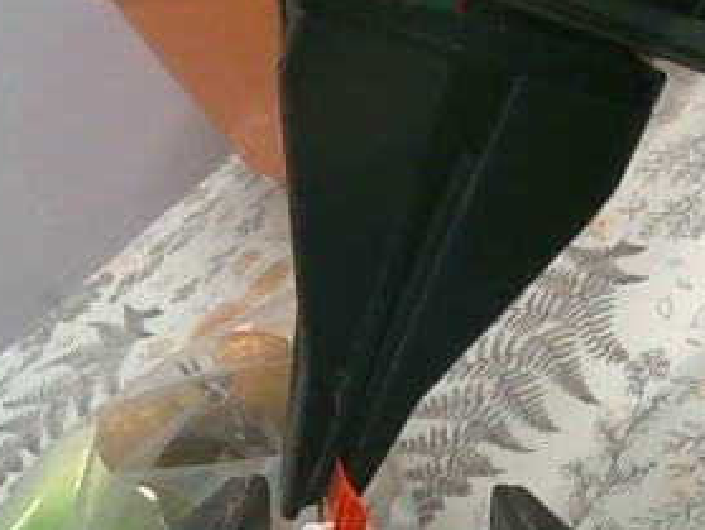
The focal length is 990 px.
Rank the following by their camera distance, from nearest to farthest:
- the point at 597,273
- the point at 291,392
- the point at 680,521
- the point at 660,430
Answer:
the point at 291,392
the point at 680,521
the point at 660,430
the point at 597,273

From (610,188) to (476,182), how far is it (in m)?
0.020

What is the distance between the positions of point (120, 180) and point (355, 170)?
1.974ft

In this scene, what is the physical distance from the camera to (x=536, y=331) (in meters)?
0.410

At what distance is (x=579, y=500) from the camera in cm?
33.1

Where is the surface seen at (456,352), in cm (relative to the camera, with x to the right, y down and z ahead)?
(1.6, 1.3, 15.1)

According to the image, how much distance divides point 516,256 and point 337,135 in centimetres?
3.1

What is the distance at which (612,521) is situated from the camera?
12.48 inches

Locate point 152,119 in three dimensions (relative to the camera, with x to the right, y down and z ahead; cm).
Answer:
(-14.0, -10.1, 71.9)

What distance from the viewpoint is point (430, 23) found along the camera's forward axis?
13.2 centimetres

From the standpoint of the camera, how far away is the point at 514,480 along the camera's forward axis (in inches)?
13.91

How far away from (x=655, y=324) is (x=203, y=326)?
0.269m

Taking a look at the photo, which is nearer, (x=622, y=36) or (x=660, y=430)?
(x=622, y=36)

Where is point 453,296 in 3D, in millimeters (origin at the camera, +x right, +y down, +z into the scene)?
(15, 5, 147)

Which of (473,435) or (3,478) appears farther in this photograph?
(3,478)

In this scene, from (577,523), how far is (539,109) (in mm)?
221

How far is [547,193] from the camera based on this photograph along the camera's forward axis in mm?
141

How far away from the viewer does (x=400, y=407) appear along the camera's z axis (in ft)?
0.505

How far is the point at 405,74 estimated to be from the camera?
0.135 meters

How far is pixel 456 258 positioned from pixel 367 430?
0.031m

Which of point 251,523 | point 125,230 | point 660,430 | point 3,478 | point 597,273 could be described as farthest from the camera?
point 125,230

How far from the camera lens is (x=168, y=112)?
2.374 ft

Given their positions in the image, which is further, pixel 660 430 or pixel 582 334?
pixel 582 334
